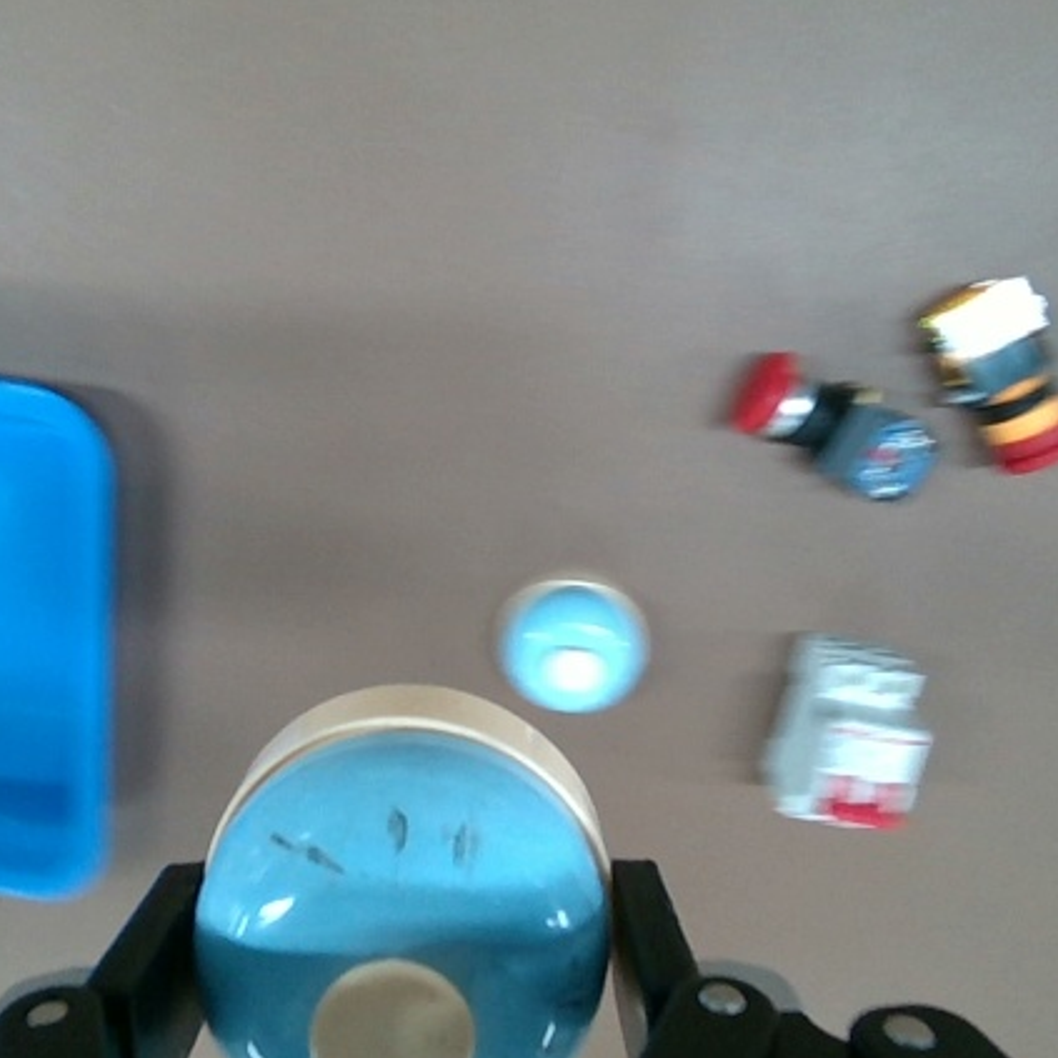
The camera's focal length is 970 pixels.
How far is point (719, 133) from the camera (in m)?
0.398
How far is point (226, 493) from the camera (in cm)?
45.7
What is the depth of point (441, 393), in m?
0.436
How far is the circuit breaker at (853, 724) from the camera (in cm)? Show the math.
Actual span ≈ 7.9 cm
Endpoints: (827, 822), (874, 648)
Apparent span = √((874 − 827)² + (822 − 648)²) = 180 px
Distance = focal length × actual span / apparent span = 970 × 7.9 / 180 = 42.6 cm
